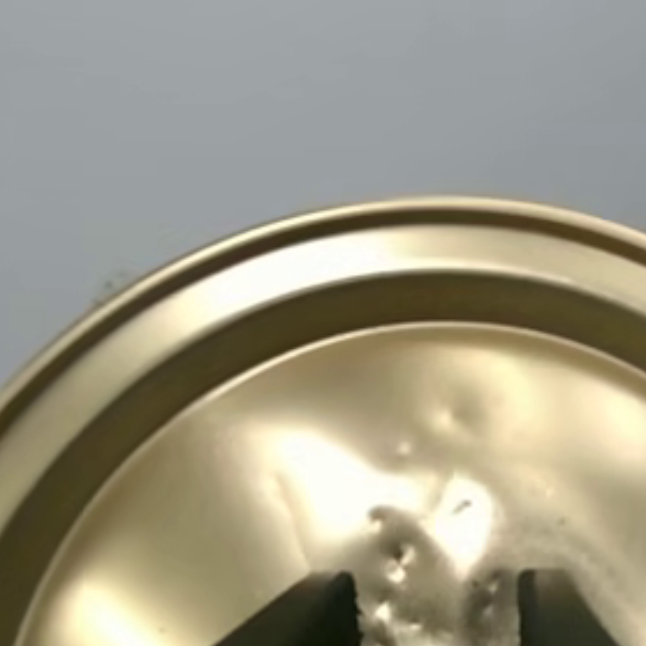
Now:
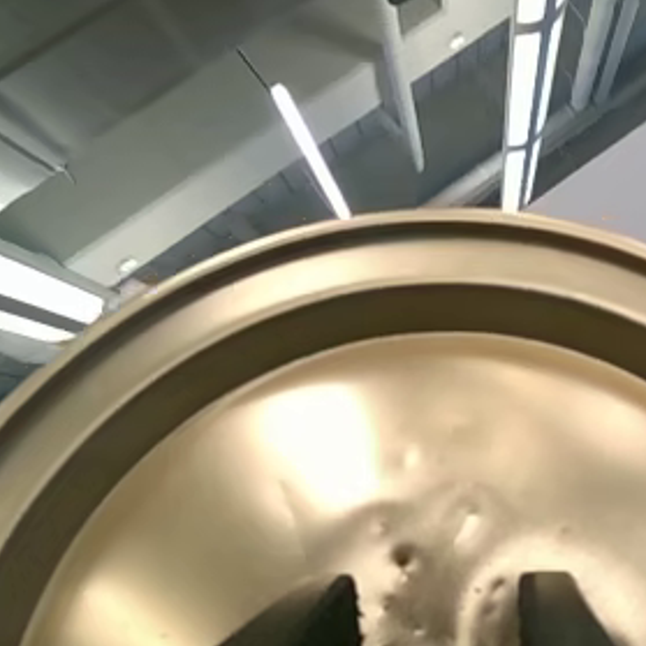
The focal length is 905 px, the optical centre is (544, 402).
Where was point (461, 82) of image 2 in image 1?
out of view
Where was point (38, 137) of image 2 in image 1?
out of view
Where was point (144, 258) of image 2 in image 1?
out of view
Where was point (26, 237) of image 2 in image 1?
out of view
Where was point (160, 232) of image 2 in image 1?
out of view
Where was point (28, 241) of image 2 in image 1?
out of view
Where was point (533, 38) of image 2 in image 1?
out of view
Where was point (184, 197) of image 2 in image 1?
out of view
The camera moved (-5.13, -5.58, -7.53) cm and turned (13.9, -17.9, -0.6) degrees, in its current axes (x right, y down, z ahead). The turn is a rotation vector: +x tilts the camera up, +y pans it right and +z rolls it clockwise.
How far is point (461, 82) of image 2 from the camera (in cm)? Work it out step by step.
In image 1: out of view, so can't triangulate
Estimated depth ≈ 423.5 cm
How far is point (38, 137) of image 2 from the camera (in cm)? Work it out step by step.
In image 1: out of view, so can't triangulate
Estimated depth ≈ 219.3 cm
